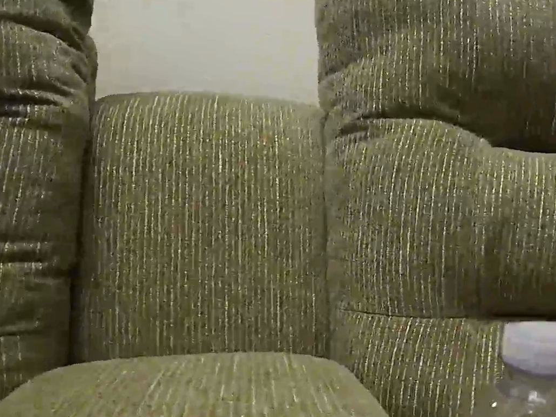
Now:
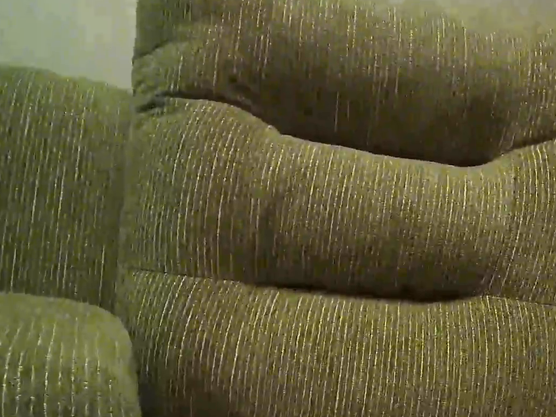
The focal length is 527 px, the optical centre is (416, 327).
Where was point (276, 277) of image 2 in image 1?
[503, 307]
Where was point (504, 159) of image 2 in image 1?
out of view
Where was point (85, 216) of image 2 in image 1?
[292, 253]
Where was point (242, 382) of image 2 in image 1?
out of view
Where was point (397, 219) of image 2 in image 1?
out of view
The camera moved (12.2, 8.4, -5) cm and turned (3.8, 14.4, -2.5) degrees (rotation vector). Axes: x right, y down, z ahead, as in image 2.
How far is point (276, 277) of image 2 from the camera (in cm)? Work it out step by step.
Same point in image 1: (503, 307)
Lens distortion: small
Corrected for the turn = (503, 307) rotated by (-3.8, -14.4, 2.5) degrees = (370, 343)
Disparity in x = 370 − 276 = 94 px
Pixels from centre = 370 − 416 = -46 px
Depth = (focal length × move right − pixels from centre × move ahead) ÷ disparity = (527 × 12.2 − (-46) × (-5)) ÷ 94 = (6429.4 − 230) ÷ 94 = 6199.4 ÷ 94 = 66.0 cm
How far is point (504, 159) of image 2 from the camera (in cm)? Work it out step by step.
Same point in image 1: out of view, so can't triangulate
Depth ≈ 71.8 cm
